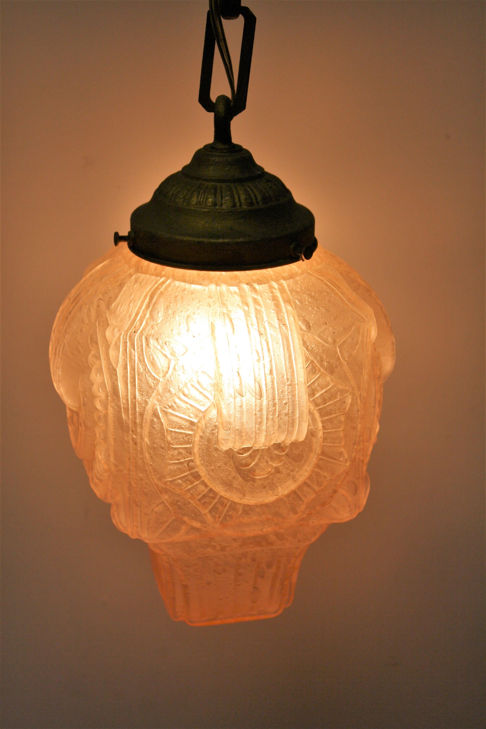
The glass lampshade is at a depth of 641mm.
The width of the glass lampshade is 185mm.
